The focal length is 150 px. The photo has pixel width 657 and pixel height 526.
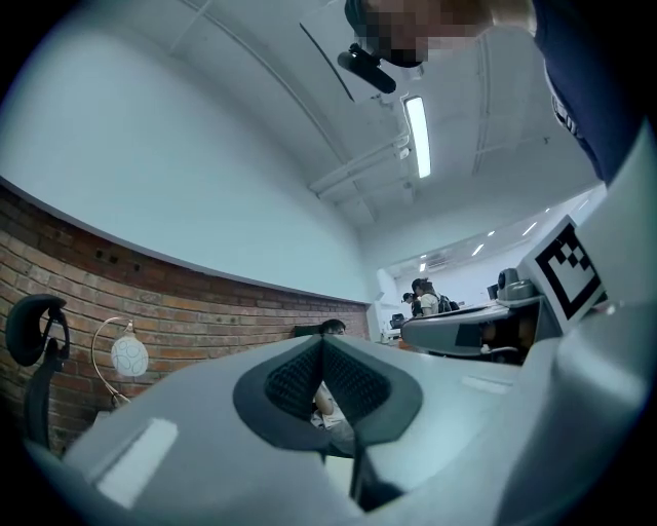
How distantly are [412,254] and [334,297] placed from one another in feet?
6.775

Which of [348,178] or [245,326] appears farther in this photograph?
[348,178]

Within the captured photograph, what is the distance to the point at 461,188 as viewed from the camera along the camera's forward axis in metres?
2.551

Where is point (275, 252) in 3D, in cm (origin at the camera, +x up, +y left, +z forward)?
(5.5, 35.4, 110.8)

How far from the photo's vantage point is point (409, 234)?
2956mm

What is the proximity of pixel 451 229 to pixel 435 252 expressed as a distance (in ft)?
1.803

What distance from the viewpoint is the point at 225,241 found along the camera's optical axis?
30.71 inches

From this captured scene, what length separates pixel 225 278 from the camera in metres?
0.849

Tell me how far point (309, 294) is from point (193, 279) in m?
0.930

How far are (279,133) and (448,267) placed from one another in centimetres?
698.3

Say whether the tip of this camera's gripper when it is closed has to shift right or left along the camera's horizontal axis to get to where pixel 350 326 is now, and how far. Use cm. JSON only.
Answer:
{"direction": "right", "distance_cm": 37.9}

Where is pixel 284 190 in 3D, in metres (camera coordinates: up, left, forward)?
(0.694, 0.390, 1.454)

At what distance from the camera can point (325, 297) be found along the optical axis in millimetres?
1625

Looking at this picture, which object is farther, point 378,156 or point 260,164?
point 378,156

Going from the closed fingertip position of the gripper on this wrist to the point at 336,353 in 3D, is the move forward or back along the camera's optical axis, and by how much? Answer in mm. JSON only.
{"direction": "back", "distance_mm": 23}

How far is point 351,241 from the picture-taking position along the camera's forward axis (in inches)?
113.09

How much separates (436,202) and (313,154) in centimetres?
271.5

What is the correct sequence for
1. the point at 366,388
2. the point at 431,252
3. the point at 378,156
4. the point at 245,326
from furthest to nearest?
the point at 431,252
the point at 378,156
the point at 245,326
the point at 366,388

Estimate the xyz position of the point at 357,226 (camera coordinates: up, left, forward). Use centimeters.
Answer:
(78.0, -79.6, 354.1)

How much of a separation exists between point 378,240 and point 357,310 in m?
1.605

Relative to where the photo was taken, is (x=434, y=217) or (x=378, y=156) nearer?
(x=378, y=156)

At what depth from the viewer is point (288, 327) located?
116.9 cm

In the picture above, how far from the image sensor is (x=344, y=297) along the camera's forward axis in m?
1.892

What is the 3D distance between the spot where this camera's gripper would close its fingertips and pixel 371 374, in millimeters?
50

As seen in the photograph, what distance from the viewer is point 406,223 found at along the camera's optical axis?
3043 millimetres

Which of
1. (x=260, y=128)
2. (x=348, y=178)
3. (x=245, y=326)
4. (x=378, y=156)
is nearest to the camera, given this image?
(x=245, y=326)

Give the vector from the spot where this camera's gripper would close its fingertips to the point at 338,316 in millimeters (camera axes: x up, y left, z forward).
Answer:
(-679, -176, 1792)
